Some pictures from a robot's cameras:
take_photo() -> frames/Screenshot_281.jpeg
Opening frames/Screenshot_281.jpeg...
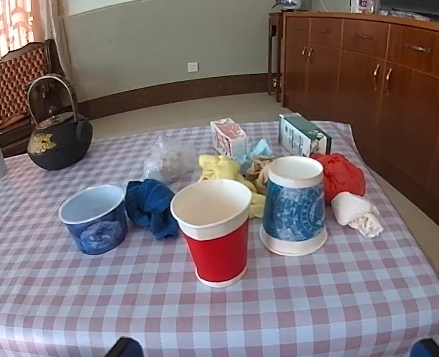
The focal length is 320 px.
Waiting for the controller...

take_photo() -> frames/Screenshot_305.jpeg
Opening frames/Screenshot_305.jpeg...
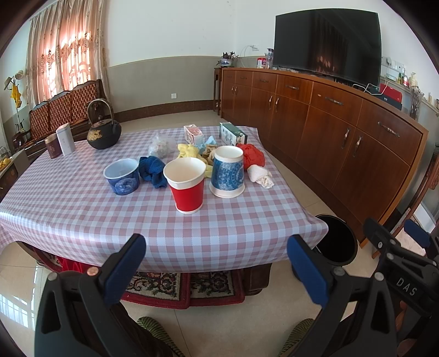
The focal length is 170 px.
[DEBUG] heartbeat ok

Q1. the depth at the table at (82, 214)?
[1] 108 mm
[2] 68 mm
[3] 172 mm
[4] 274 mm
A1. 4

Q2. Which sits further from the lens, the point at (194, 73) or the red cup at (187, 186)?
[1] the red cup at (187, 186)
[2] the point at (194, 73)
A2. 2

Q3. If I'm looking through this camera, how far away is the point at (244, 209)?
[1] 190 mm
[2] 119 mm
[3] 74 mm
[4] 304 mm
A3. 4

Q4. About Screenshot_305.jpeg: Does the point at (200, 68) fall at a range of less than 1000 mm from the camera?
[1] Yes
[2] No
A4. 2

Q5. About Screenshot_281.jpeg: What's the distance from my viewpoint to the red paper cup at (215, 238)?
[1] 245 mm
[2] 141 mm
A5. 1

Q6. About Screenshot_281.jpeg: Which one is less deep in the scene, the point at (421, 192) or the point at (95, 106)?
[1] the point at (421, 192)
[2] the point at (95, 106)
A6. 1

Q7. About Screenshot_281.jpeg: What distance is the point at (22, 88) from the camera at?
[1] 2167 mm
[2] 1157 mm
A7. 1

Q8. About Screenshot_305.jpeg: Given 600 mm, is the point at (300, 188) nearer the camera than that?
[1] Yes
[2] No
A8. 2

